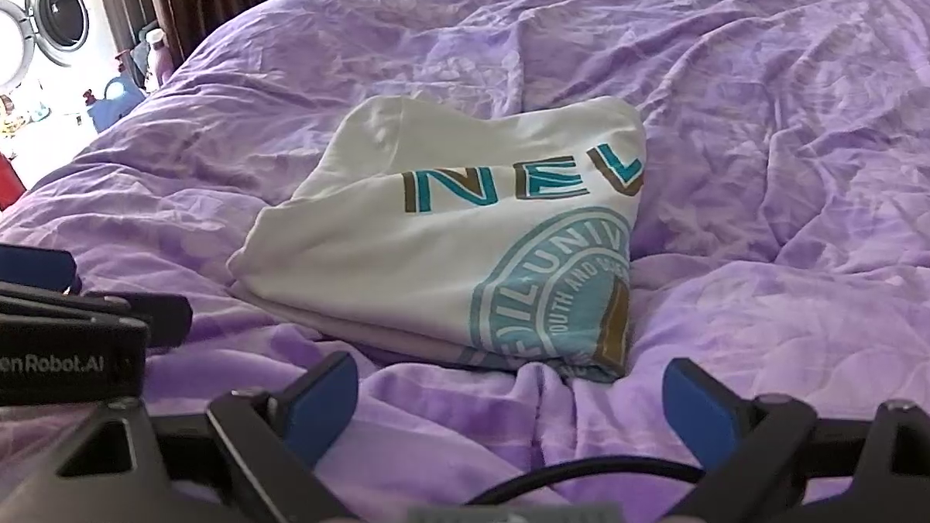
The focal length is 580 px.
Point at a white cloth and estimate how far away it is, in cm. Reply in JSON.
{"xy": [439, 233], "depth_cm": 37.6}
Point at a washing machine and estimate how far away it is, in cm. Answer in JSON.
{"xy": [73, 2], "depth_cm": 165.2}
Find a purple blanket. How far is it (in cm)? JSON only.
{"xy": [890, 198], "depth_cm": 45.5}
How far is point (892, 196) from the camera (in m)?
0.461
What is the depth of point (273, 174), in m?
0.477
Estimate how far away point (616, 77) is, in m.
0.645
